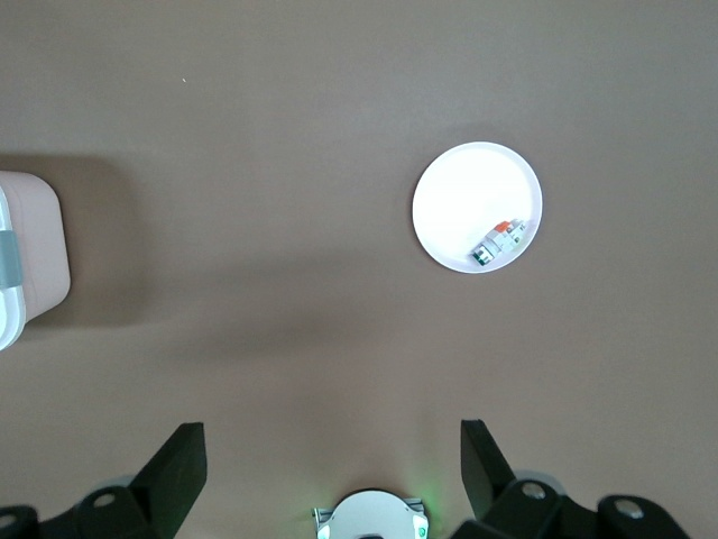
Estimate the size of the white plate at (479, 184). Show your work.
Physical size ≈ 18.2 cm
Edge pixels: (477, 143), (477, 272)
Size in pixels = 272 − 143 = 129 px
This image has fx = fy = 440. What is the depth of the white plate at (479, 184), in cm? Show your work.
Distance = focal length × physical size / size in pixels = 440 × 18.2 / 129 = 62.1 cm
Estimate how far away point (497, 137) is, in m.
0.609
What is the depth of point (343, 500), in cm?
72.6
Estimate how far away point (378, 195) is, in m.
0.624
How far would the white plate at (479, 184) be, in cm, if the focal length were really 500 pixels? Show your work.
Distance = focal length × physical size / size in pixels = 500 × 18.2 / 129 = 70.5 cm
